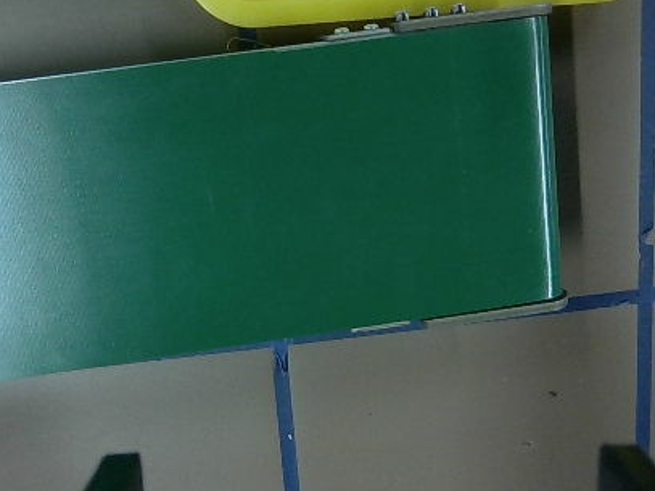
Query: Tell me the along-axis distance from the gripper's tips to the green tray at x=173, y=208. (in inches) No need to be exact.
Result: 9
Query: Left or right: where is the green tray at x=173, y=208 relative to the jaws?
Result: left
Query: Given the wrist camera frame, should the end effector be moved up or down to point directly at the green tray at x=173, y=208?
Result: up
